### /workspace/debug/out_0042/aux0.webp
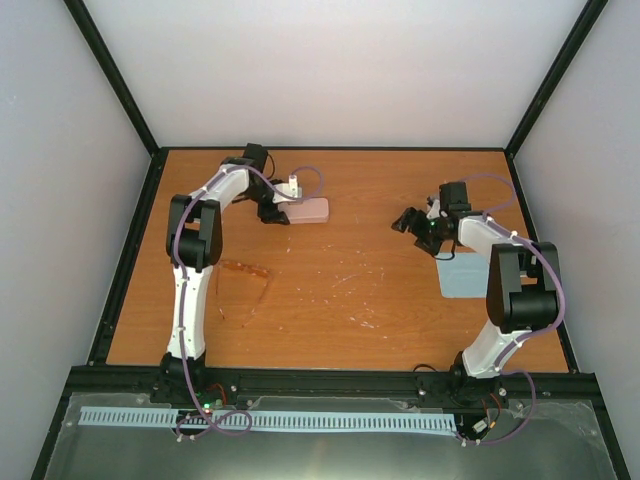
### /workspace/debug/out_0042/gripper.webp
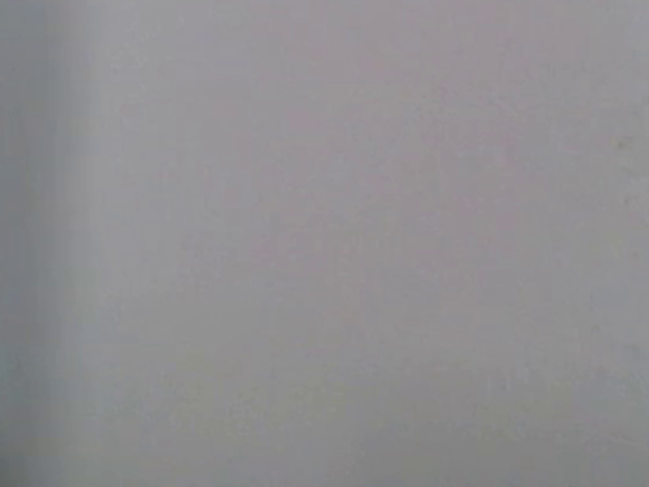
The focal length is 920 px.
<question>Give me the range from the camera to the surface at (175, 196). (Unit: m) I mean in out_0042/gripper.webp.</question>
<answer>0.078</answer>
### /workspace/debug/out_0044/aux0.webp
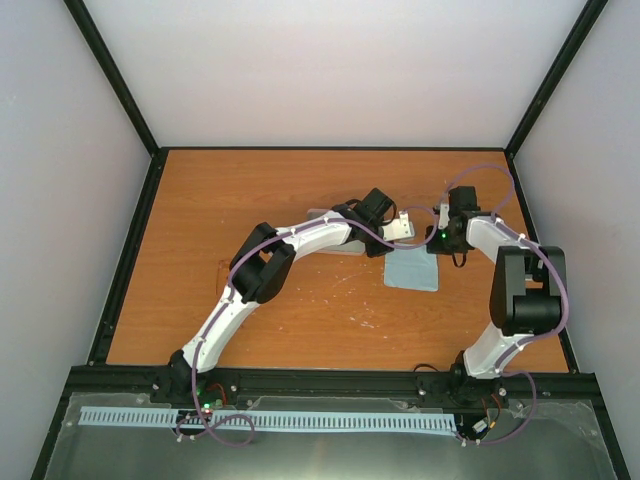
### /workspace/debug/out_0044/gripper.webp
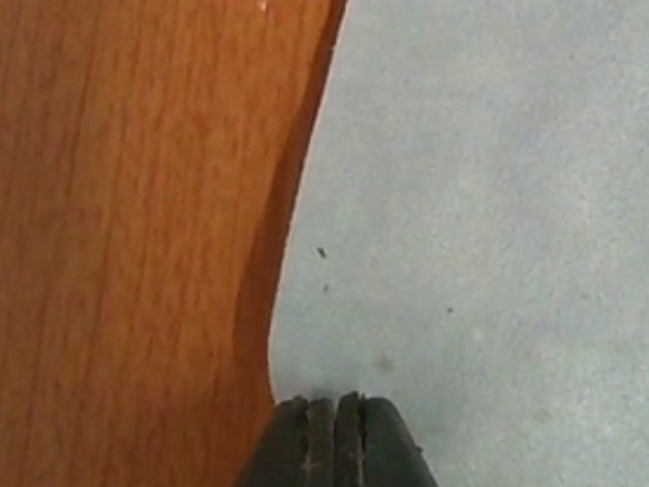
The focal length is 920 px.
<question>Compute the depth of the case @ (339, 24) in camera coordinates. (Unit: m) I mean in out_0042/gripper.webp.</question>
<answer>0.076</answer>
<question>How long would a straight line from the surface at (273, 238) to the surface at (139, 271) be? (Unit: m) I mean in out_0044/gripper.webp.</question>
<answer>0.017</answer>
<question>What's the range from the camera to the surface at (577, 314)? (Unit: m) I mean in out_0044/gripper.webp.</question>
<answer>0.101</answer>
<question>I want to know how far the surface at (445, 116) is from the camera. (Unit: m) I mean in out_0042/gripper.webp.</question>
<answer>0.076</answer>
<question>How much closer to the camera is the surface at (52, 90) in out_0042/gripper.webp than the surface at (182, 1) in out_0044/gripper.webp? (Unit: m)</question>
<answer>0.033</answer>
